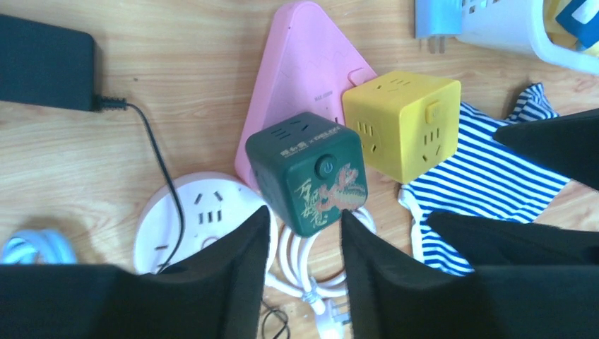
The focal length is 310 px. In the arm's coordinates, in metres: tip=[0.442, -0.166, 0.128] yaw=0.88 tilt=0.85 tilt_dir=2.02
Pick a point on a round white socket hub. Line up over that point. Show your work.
Round white socket hub: at (219, 201)
Spot straight below the gripper: (285, 200)
Offset right in the picture ≈ -0.026 m
Offset up in the picture ≈ -0.011 m
Picture right, in the arm's axes = (cos(yaw), sin(yaw)) = (cos(0.88), sin(0.88)) = (0.637, 0.771)
Picture up, in the arm's axes = (-sin(yaw), cos(yaw)) = (-0.771, 0.637)
Move = offset right × picture right + offset up × picture up = -0.026 × (0.637, 0.771) + (-0.011) × (-0.771, 0.637) = (-0.008, -0.027) m
Target = tip + move = (0.442, -0.166) + (-0.008, -0.027) = (0.434, -0.193) m
Length of the move = √((-0.008)² + (-0.027)²) = 0.028 m
Lined up to begin with (within 0.02 m)? 0.028 ≥ 0.02, so no
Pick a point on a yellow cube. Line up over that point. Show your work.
Yellow cube: at (402, 106)
Spot straight below the gripper: (285, 200)
Offset right in the picture ≈ 0.073 m
Offset up in the picture ≈ 0.056 m
Picture right, in the arm's axes = (cos(yaw), sin(yaw)) = (cos(0.88), sin(0.88)) = (0.637, 0.771)
Picture up, in the arm's axes = (-sin(yaw), cos(yaw)) = (-0.771, 0.637)
Move = offset right × picture right + offset up × picture up = 0.073 × (0.637, 0.771) + 0.056 × (-0.771, 0.637) = (0.003, 0.092) m
Target = tip + move = (0.442, -0.166) + (0.003, 0.092) = (0.445, -0.074) m
Length of the move = √(0.003² + 0.092²) = 0.092 m
Lined up to begin with (within 0.02 m)? 0.092 ≥ 0.02, so no
